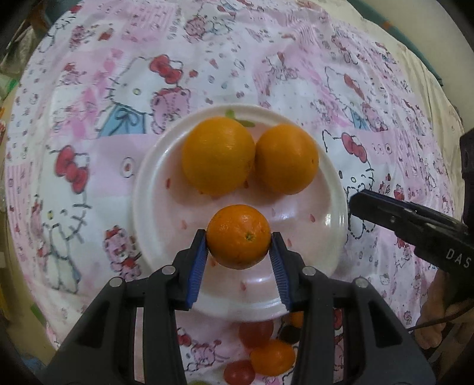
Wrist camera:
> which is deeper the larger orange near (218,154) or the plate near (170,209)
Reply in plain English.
Of the two, the larger orange near (218,154) and the plate near (170,209), the farther is the plate.
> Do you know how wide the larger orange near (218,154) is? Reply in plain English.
To fit around the larger orange near (218,154), the fingers should spread 5 centimetres.
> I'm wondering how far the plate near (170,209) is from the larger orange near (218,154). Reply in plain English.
The actual distance between the larger orange near (218,154) and the plate near (170,209) is close to 6 centimetres.
